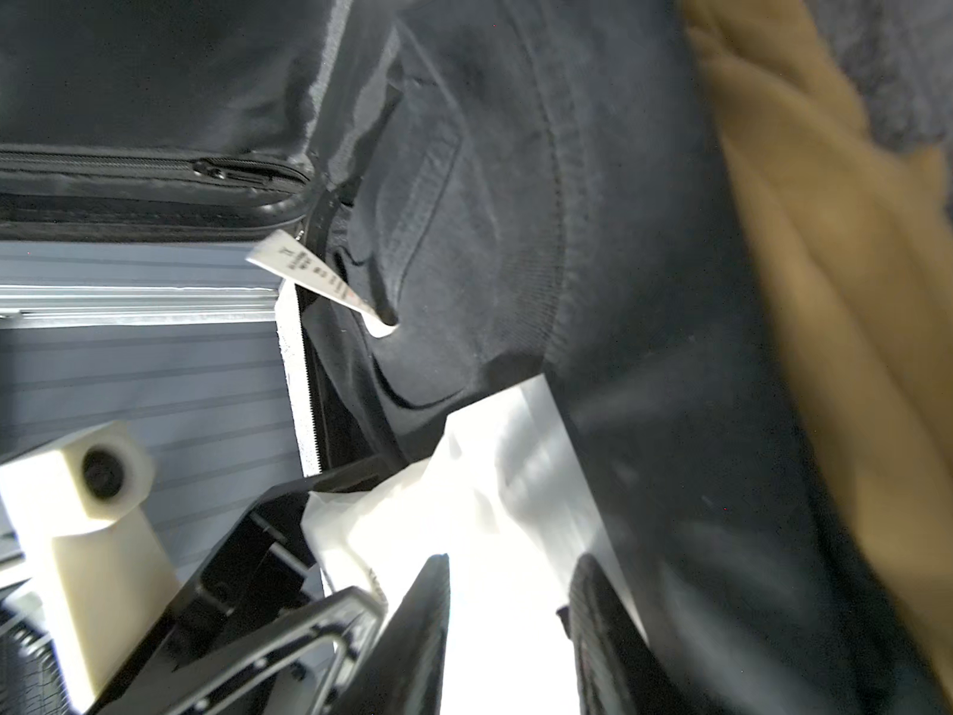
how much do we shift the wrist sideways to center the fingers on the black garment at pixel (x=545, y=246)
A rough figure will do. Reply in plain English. To line the gripper up with the black garment at pixel (x=545, y=246), it needs to move 9 mm to the right.
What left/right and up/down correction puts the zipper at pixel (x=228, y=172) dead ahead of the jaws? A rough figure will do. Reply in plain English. To center the zipper at pixel (x=228, y=172) on the tool axis, the gripper moves 175 mm to the left and 67 mm up.
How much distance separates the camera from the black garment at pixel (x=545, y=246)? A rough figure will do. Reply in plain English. The picture puts the black garment at pixel (x=545, y=246) at a depth of 86 mm.
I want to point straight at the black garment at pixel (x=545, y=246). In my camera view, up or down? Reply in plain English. In the camera picture, the jaws need to travel toward the black garment at pixel (x=545, y=246) by going up.
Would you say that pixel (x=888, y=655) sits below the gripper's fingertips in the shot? Yes.
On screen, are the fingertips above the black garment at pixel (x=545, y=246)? No.
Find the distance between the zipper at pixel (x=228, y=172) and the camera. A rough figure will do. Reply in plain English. The zipper at pixel (x=228, y=172) appears at a camera distance of 253 mm.
